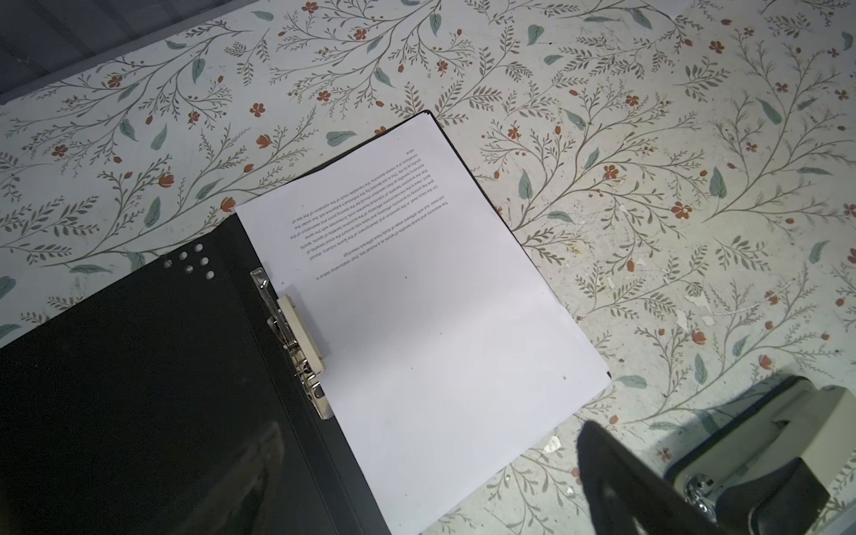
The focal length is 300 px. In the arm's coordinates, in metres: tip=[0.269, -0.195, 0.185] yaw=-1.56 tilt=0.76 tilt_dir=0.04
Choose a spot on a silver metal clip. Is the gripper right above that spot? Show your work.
Silver metal clip: at (297, 338)
Where the gripper would land: (430, 393)
Error right in the image ≈ -0.110 m
Error up in the image ≈ 0.042 m
Image right, in the arm's axes = (cos(yaw), sin(yaw)) = (cos(-1.56), sin(-1.56)) = (0.011, -1.000)
Image up, in the arm's axes = (-sin(yaw), cos(yaw)) = (1.000, 0.011)
Move = error right × image right + error up × image up = -0.110 × (0.011, -1.000) + 0.042 × (1.000, 0.011) = (0.041, 0.110) m
New position = tip + move = (0.269, -0.195) + (0.041, 0.110) = (0.310, -0.085) m
Distance to move = √(0.041² + 0.110²) = 0.117 m
Lined up (within 0.02 m)? 0.117 ≥ 0.02, so no
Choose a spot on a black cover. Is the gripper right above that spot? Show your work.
Black cover: at (138, 370)
Where the gripper would land: (430, 393)
Error right in the image ≈ -0.259 m
Error up in the image ≈ 0.019 m
Image right, in the arm's axes = (cos(yaw), sin(yaw)) = (cos(-1.56), sin(-1.56)) = (0.011, -1.000)
Image up, in the arm's axes = (-sin(yaw), cos(yaw)) = (1.000, 0.011)
Move = error right × image right + error up × image up = -0.259 × (0.011, -1.000) + 0.019 × (1.000, 0.011) = (0.016, 0.259) m
New position = tip + move = (0.269, -0.195) + (0.016, 0.259) = (0.285, 0.064) m
Distance to move = √(0.016² + 0.259²) = 0.259 m
Lined up (within 0.02 m)? 0.259 ≥ 0.02, so no
